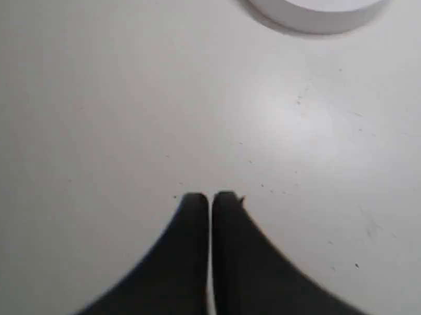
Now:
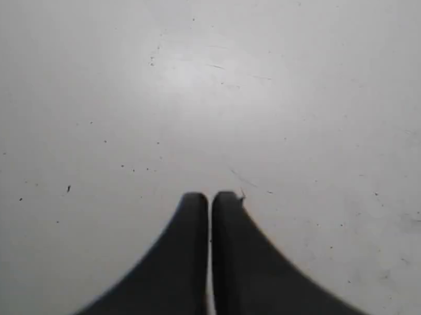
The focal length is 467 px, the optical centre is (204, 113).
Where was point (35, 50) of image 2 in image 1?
[203, 77]
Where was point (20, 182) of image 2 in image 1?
[178, 184]
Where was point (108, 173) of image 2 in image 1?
[252, 191]
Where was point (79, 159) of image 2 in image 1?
[229, 175]
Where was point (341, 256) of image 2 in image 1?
out of view
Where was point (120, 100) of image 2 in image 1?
[268, 131]
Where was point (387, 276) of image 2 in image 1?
out of view
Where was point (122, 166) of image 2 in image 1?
[264, 187]
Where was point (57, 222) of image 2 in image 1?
hidden
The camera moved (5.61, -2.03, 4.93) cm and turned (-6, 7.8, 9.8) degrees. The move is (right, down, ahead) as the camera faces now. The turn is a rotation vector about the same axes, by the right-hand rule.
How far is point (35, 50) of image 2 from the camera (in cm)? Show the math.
Match in image 1: (203, 77)
Lens distortion: small
With the camera's turn undone = (203, 77) rotated by (6, -7.8, -9.8) degrees = (128, 33)
Shift in x = 128 - 35 = 93 px
Pixels from centre = 128 - 204 = -76 px
Depth = (focal length * move right - pixels from centre * move ahead) / shift = (467 * 5.61 - (-76) * 4.93) / 93 = (2619.87 - (-374.68)) / 93 = 2994.55 / 93 = 32.2 cm
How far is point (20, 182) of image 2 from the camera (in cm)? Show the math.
Match in image 1: (178, 184)
Lens distortion: small
With the camera's turn undone = (178, 184) rotated by (6, -7.8, -9.8) degrees = (123, 144)
Shift in x = 123 - 20 = 103 px
Pixels from centre = 123 - 204 = -81 px
Depth = (focal length * move right - pixels from centre * move ahead) / shift = (467 * 5.61 - (-81) * 4.93) / 103 = (2619.87 - (-399.33)) / 103 = 3019.2 / 103 = 29.3 cm
